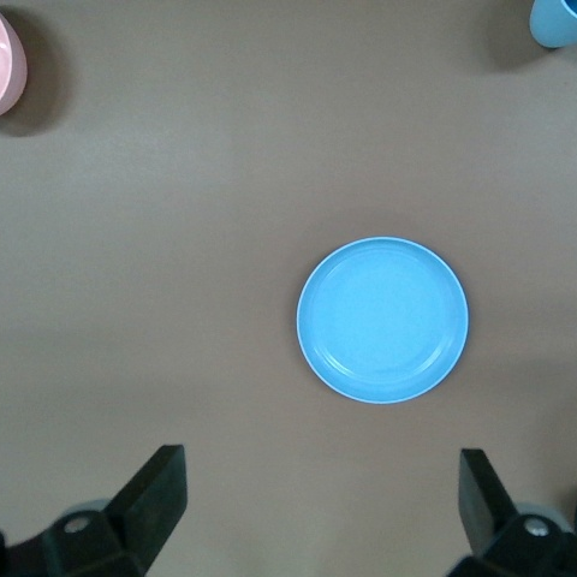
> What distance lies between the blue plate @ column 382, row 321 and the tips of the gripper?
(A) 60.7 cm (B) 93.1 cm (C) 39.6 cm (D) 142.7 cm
C
